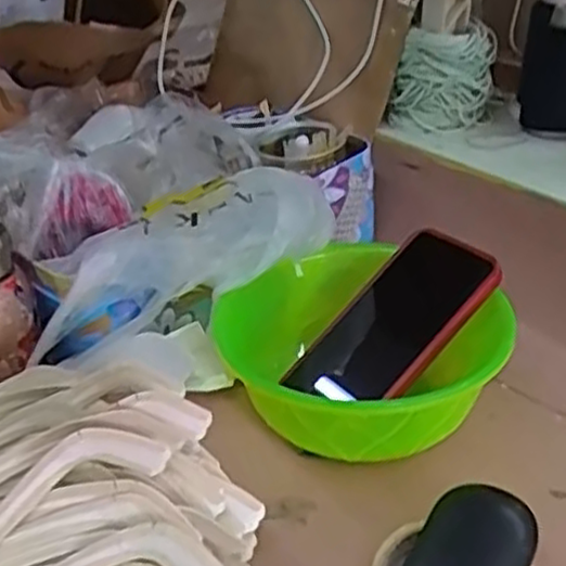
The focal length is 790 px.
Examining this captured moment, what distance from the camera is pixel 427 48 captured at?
0.726 meters

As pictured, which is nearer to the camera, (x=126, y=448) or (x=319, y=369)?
(x=126, y=448)

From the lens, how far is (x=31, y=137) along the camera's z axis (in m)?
0.722

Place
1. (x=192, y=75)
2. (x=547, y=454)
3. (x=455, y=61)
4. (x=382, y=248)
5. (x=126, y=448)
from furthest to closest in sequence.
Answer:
(x=192, y=75), (x=455, y=61), (x=382, y=248), (x=547, y=454), (x=126, y=448)

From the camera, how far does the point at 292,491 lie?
50.4 cm

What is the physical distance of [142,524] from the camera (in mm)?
380

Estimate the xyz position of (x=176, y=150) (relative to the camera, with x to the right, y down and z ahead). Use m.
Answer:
(-0.102, -0.127, 0.754)

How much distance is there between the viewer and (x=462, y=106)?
75.5 centimetres

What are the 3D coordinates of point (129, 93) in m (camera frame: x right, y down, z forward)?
(-0.183, -0.226, 0.938)

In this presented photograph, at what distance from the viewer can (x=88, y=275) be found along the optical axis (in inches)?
21.38

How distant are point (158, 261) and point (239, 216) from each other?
0.212 feet

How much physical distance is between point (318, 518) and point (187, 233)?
212 mm

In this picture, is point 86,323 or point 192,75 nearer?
point 86,323

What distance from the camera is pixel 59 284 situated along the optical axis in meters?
0.555

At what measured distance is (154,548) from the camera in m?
0.373

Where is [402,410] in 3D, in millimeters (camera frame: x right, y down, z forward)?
(69, 73, 462)

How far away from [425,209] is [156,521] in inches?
17.53

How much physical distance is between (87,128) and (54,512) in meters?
0.521

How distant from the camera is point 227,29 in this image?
35.15 inches

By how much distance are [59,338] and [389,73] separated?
416 mm

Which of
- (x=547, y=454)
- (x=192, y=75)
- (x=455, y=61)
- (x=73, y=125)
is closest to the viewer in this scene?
(x=547, y=454)

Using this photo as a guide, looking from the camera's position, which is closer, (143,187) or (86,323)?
(86,323)

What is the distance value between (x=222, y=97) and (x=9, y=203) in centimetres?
31.4
